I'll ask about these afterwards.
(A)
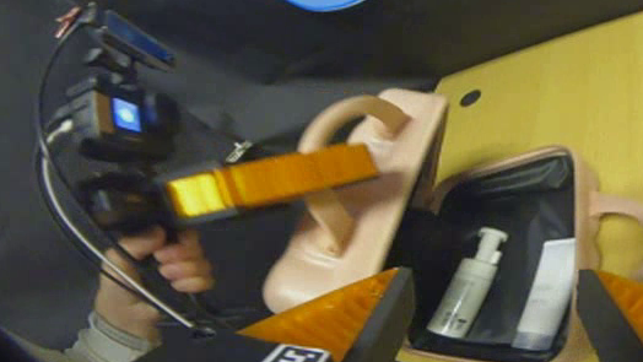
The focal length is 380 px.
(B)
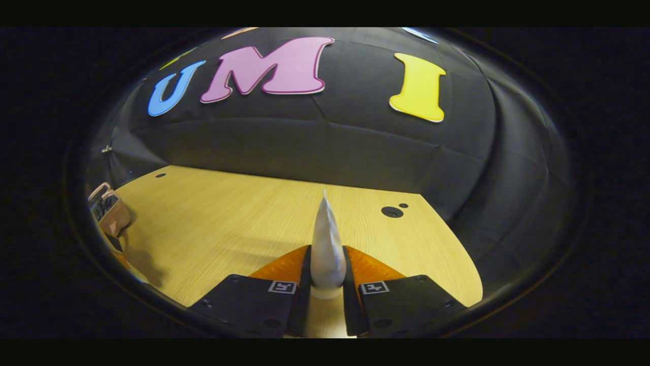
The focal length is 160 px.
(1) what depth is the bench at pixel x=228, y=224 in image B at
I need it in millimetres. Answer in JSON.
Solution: {"result_mm": 258}
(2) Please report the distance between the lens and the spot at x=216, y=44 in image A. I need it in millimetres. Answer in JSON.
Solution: {"result_mm": 697}
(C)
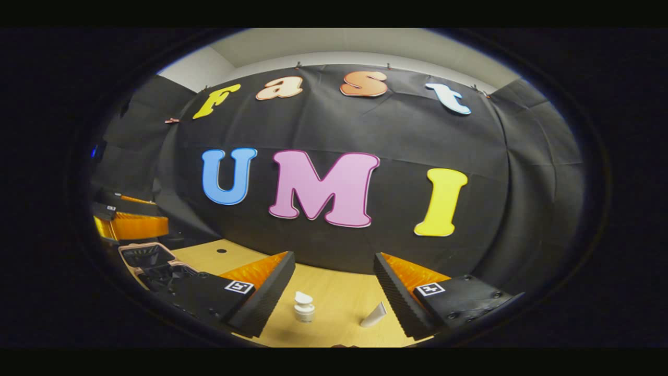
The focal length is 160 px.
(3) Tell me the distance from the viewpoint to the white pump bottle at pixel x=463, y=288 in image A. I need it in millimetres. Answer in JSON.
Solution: {"result_mm": 349}
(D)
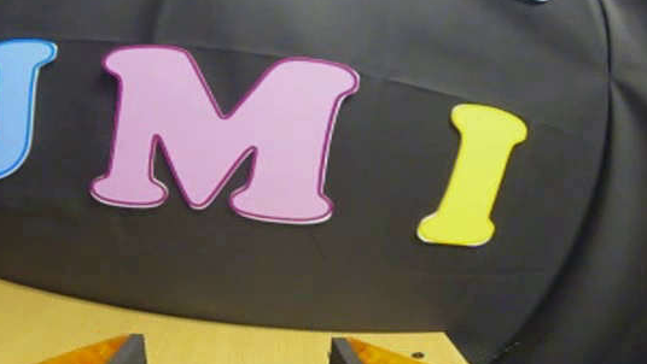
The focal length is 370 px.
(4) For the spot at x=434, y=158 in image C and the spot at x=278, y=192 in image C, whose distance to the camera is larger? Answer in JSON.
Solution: {"result": "spot at x=278, y=192 in image C"}
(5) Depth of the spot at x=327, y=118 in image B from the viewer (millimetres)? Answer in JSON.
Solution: {"result_mm": 343}
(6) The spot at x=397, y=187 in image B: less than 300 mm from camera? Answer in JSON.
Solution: {"result": false}
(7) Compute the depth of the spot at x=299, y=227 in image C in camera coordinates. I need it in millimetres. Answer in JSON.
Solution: {"result_mm": 569}
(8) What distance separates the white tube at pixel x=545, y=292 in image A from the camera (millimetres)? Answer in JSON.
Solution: {"result_mm": 260}
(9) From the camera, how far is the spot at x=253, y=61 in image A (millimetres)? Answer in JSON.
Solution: {"result_mm": 735}
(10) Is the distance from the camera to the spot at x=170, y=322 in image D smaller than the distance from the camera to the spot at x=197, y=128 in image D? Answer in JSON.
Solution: {"result": false}
